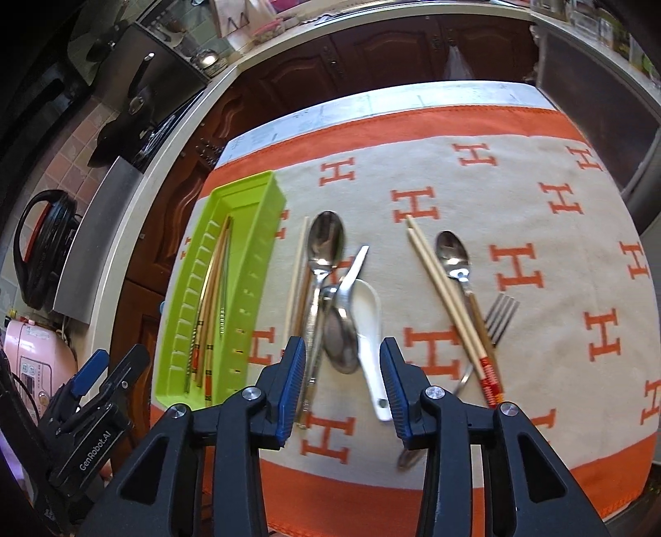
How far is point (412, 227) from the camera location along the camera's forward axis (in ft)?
0.764

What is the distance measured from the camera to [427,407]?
72mm

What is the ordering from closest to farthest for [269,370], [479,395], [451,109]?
[269,370], [479,395], [451,109]

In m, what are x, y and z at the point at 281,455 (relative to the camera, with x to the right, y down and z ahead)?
(-0.058, 0.164, 0.199)

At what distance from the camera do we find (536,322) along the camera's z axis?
0.542ft

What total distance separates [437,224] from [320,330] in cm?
15.1

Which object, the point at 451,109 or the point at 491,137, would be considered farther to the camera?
the point at 451,109

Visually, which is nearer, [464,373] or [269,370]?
[269,370]

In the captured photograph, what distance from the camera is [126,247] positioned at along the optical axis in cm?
34.1

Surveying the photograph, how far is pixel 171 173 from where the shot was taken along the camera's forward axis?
449mm

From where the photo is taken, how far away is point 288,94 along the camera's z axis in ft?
2.457

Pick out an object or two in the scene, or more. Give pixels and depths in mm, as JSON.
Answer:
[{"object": "steel ladle-style spoon", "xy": [341, 339], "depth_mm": 201}, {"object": "white ceramic soup spoon", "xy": [370, 331], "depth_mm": 208}, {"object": "steel fork", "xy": [500, 318], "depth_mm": 179}, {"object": "large shiny steel spoon", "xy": [326, 244], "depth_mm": 244}, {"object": "small steel spoon", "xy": [452, 252], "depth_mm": 205}]

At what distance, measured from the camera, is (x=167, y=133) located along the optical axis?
470 millimetres

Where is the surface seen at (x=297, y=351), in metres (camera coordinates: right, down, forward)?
(-0.020, 0.029, 0.107)

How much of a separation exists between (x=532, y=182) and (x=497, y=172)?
0.143ft

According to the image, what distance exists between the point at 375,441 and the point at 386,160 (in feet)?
0.989

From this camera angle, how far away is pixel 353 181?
28.6cm

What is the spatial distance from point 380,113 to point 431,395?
39.9cm
